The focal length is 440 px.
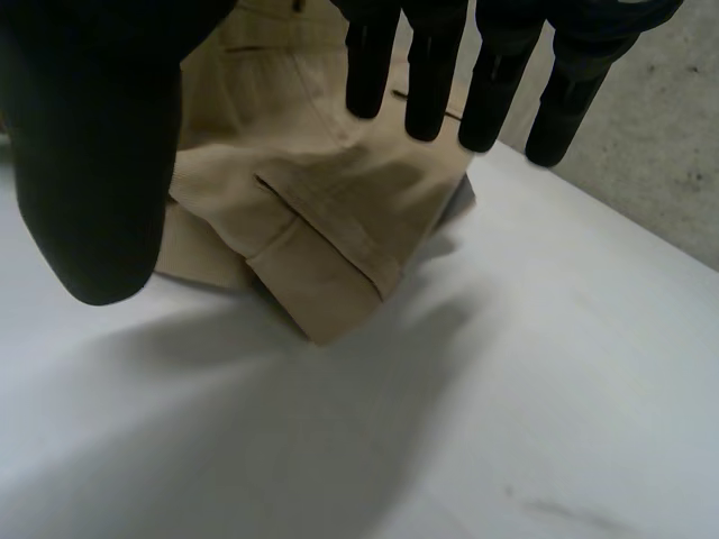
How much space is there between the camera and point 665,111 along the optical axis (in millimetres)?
506

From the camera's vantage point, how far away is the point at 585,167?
569 mm

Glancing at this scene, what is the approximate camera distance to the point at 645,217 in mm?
541

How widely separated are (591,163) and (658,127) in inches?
3.12

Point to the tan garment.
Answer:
(316, 248)

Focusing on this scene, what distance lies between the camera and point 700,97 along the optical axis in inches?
19.10

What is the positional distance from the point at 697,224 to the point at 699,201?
2.6cm

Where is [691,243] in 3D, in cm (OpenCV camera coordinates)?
(39.6, -2.7, 51.7)

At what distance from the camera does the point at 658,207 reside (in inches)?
20.89

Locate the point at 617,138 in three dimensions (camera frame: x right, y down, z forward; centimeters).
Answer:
(32.2, -15.7, 54.1)

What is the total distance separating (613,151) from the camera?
546 mm

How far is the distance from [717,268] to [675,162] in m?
0.132

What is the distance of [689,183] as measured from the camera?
0.508 metres

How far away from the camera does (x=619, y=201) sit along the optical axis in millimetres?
554

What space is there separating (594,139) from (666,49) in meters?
0.115
